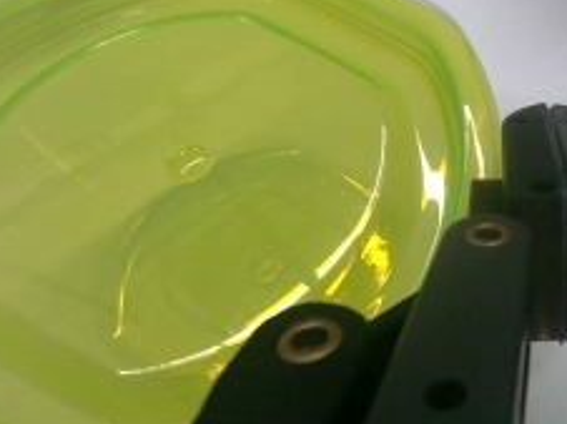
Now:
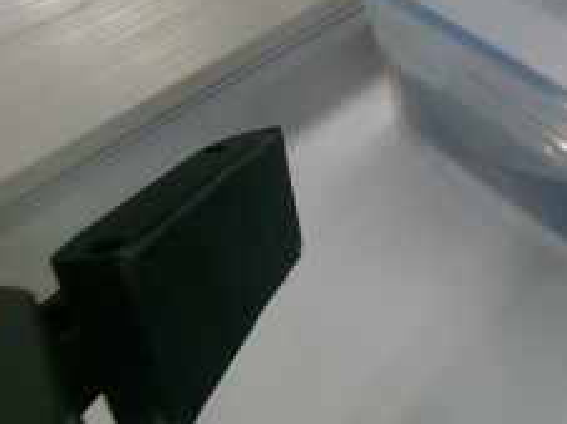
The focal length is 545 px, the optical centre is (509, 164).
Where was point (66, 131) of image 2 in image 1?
out of view
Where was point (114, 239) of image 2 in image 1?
on the gripper
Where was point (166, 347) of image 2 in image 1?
on the gripper
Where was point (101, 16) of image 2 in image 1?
out of view
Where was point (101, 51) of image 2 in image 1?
out of view
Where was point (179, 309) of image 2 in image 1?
on the gripper
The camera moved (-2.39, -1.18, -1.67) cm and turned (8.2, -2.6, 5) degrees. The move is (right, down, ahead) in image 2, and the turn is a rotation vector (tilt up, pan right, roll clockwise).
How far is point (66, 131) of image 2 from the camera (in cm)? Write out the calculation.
Same point in image 1: out of view, so can't triangulate
Estimated depth ≈ 18.2 cm
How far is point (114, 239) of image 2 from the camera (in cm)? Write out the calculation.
Same point in image 1: it moves with the camera, so can't triangulate
Estimated depth ≈ 6.1 cm
